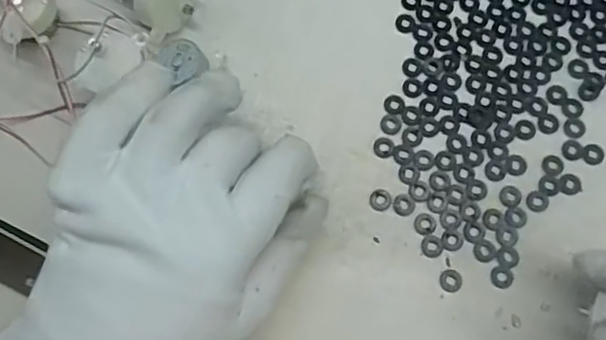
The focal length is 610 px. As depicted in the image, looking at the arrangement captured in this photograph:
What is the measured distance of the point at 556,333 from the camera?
283 mm

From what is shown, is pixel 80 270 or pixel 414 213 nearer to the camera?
pixel 80 270

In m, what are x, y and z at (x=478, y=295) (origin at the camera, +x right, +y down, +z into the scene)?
(0.083, 0.059, 0.287)

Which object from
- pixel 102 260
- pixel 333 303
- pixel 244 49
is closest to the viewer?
pixel 102 260

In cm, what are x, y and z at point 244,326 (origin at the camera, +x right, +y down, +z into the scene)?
(-2.4, 6.5, 25.3)

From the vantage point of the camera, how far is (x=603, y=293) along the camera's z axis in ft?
0.834

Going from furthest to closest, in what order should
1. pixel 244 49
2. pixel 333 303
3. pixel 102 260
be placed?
pixel 244 49, pixel 333 303, pixel 102 260

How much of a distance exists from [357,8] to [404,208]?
110 millimetres

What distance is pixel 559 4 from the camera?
321mm

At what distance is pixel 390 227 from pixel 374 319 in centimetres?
4.4

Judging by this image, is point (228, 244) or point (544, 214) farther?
point (544, 214)

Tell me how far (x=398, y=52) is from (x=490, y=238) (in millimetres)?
105

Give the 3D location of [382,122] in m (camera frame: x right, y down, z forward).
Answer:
(0.041, -0.024, 0.309)

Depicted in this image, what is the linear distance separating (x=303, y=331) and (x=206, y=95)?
0.380 ft

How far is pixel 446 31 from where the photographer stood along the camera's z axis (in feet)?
1.048

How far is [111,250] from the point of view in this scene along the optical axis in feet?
0.738

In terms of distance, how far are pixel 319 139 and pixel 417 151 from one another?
5.0cm

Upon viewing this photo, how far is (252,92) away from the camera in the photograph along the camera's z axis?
1.028 feet

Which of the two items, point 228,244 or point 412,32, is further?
point 412,32

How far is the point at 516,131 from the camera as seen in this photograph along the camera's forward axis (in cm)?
30.6

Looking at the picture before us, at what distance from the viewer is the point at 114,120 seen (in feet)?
0.791

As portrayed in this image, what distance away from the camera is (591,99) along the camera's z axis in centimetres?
30.9

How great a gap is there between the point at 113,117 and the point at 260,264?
84 mm
